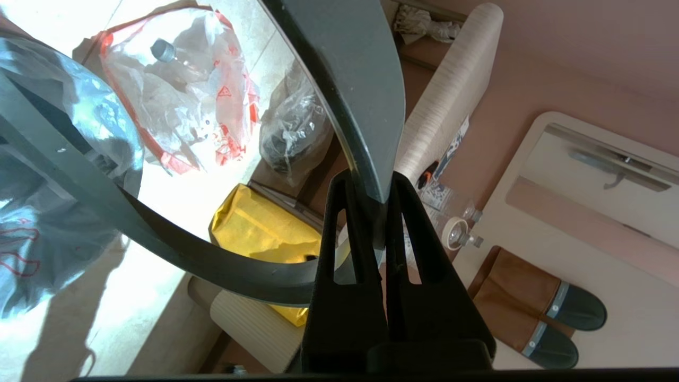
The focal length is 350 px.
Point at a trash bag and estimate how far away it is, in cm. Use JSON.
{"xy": [295, 134], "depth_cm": 82.0}
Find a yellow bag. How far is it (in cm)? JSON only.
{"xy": [255, 229], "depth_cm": 84.9}
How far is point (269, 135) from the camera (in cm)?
87.4
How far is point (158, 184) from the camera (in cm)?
75.0
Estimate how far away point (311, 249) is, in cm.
80.3
